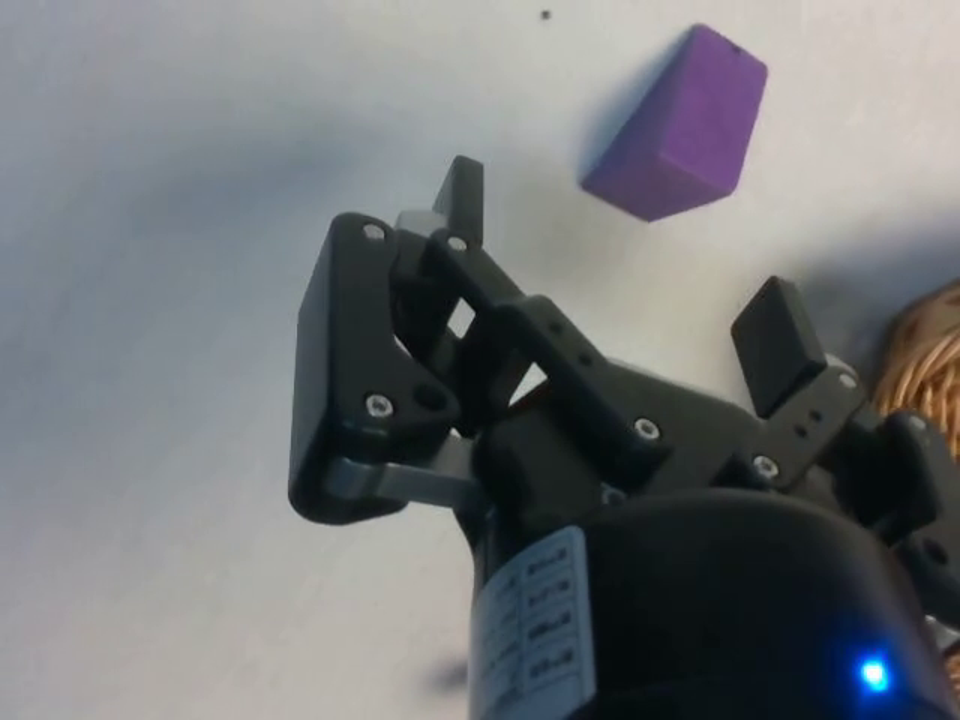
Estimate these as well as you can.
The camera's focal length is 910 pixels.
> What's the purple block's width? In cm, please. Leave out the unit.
3.4
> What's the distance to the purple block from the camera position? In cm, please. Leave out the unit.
24.7
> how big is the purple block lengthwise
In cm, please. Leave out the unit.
5.5
